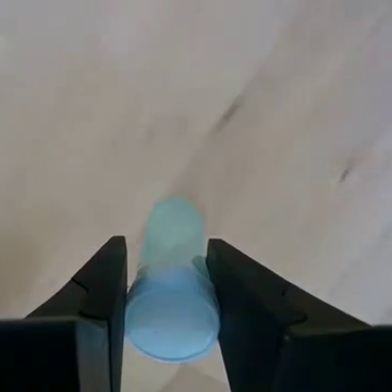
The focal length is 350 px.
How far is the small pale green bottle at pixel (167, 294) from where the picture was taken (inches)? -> 3.4
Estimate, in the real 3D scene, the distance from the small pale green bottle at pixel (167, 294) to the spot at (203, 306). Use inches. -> 0.4
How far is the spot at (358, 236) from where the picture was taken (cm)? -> 26.6
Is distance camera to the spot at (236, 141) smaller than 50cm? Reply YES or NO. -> YES
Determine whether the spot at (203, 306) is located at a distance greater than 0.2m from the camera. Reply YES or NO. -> NO
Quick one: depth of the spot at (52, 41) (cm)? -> 21.6
